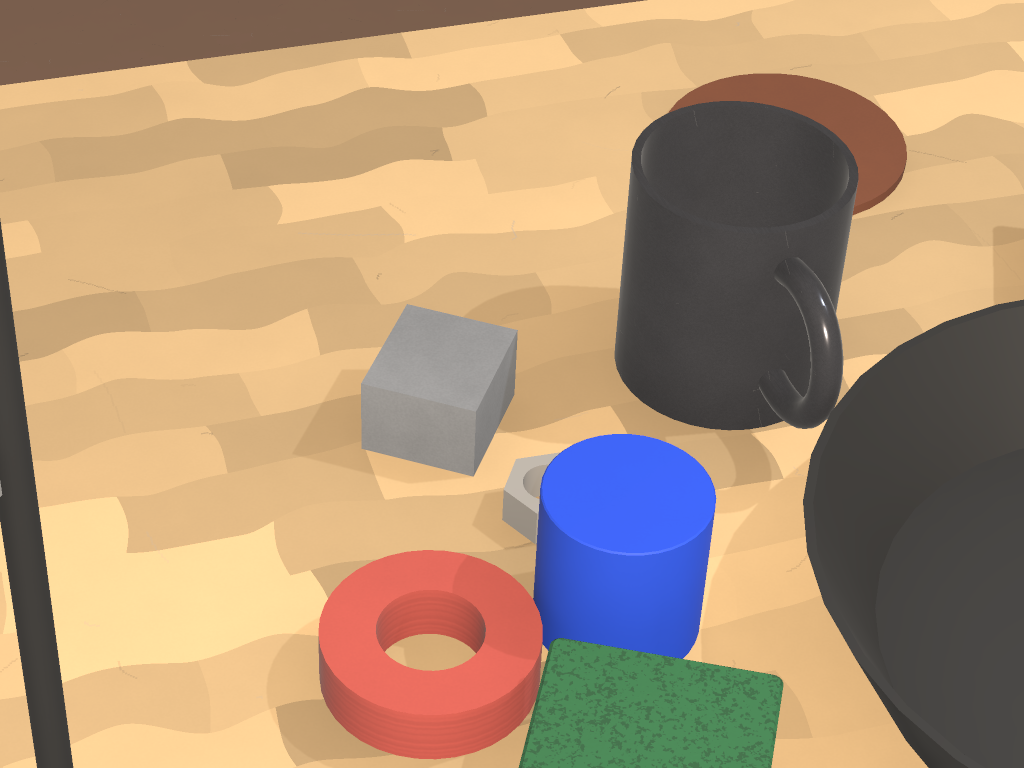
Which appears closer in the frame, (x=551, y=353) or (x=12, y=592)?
(x=12, y=592)

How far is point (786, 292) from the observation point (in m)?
0.73

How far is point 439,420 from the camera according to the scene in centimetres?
73.6

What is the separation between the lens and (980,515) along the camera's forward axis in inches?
28.99

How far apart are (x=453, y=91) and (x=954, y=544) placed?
300 mm

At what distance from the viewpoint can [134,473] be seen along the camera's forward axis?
0.74 metres

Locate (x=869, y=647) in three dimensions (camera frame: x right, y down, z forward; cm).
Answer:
(10.4, 7.7, 67.2)

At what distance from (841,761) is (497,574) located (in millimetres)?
114

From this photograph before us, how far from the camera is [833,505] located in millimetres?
693

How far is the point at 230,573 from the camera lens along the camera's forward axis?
0.71m

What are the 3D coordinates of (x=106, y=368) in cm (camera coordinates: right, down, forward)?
(-13.7, -0.5, 78.0)

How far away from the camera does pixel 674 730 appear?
24.67 inches

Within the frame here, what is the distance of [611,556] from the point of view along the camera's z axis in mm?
649

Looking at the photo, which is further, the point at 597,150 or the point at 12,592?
the point at 597,150

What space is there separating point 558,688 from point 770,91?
1.167ft

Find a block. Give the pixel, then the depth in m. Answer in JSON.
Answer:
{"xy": [438, 389], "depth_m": 0.736}

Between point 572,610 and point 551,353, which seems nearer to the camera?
point 572,610

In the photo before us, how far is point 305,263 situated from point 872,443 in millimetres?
224
